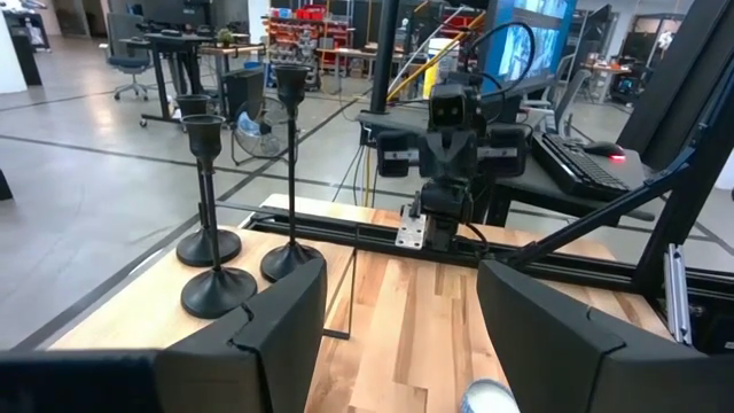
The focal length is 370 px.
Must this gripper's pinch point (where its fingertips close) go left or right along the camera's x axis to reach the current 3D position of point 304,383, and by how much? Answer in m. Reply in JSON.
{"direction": "left", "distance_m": 0.025}

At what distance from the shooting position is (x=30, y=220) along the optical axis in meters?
2.132

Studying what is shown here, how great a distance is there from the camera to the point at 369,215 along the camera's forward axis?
81.8cm

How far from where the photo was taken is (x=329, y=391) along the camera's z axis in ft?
1.471

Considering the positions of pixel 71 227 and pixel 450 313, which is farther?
pixel 71 227

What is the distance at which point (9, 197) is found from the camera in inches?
91.73

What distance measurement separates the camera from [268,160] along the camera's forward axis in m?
3.476

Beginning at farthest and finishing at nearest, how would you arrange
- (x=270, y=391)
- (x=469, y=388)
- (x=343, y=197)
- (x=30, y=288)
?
1. (x=343, y=197)
2. (x=30, y=288)
3. (x=469, y=388)
4. (x=270, y=391)

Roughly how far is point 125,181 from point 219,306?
277.4cm

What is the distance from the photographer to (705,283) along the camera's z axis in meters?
0.701

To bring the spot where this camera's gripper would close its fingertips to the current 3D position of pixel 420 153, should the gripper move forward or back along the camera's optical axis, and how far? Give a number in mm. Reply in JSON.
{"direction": "forward", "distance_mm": 403}

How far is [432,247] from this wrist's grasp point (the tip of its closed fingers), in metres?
0.579

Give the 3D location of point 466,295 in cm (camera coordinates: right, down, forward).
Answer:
(16.3, 14.6, 62.8)

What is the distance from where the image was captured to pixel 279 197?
2.799ft

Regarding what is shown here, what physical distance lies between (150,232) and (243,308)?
244.8 cm

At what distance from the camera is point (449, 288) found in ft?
2.102

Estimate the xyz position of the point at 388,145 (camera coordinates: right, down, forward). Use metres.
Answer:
(0.027, -0.095, 0.552)

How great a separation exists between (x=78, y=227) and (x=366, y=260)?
219.5 cm

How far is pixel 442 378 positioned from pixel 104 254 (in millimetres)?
2073

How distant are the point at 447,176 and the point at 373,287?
238 millimetres

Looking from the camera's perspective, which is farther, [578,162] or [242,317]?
[578,162]

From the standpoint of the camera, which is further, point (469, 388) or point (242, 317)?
point (469, 388)

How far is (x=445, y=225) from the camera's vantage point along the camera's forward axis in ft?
2.143

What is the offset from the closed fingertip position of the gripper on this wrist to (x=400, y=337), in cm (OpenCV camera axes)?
(3.4, 16.6, 42.3)

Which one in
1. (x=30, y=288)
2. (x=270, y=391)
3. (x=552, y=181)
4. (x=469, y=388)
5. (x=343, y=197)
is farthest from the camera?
(x=343, y=197)

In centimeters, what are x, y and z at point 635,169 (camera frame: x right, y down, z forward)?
(76.8, -11.6, 106.1)

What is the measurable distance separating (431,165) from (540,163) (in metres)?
0.695
